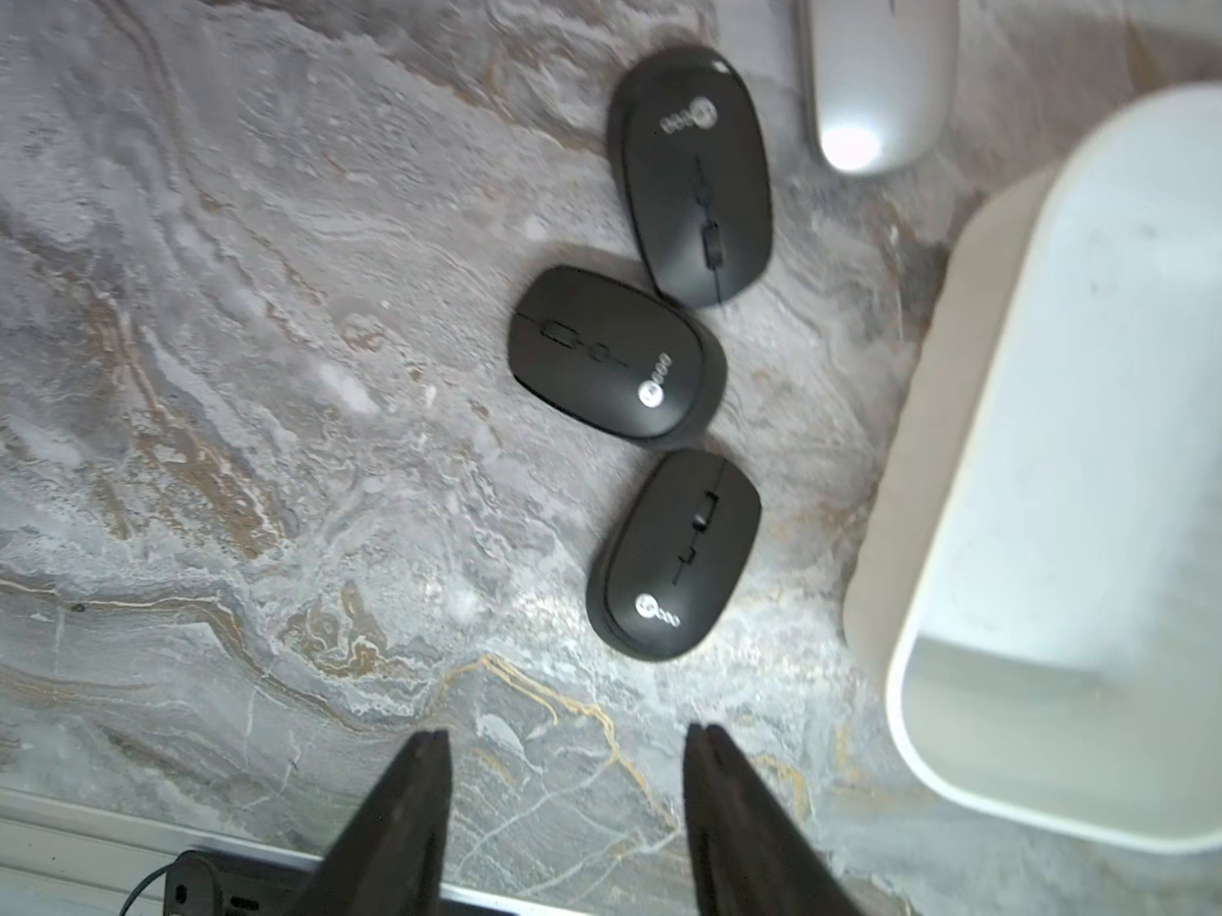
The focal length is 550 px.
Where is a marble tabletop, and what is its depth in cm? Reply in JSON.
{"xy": [217, 356], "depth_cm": 26.3}
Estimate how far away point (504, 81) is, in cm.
24.0
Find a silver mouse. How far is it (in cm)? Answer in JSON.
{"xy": [877, 48], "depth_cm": 21.3}
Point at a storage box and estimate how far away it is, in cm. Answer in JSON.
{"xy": [1158, 440], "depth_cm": 24.8}
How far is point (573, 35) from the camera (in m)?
0.237
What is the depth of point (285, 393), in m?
0.265
